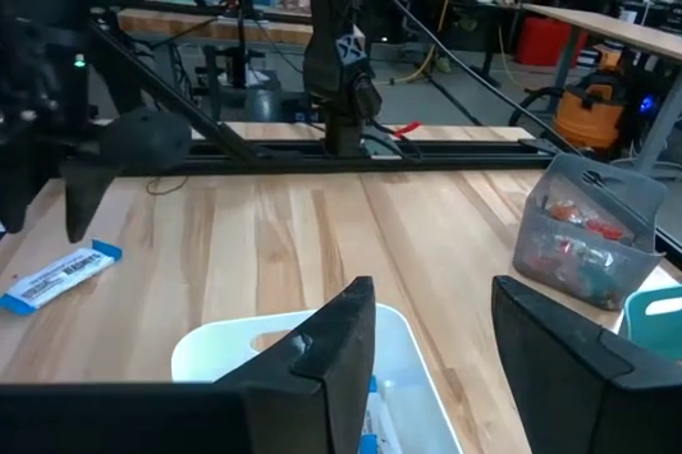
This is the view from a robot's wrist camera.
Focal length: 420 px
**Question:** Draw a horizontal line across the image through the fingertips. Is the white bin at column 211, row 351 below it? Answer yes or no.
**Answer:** Yes.

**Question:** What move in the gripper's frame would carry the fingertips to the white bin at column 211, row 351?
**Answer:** You'd move 5.0 inches left, 4.0 inches down and 4.3 inches forward.

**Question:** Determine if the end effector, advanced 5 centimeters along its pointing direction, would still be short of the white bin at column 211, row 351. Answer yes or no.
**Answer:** yes

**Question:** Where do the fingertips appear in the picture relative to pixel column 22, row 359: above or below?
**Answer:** In the picture, the fingertips are above pixel column 22, row 359.

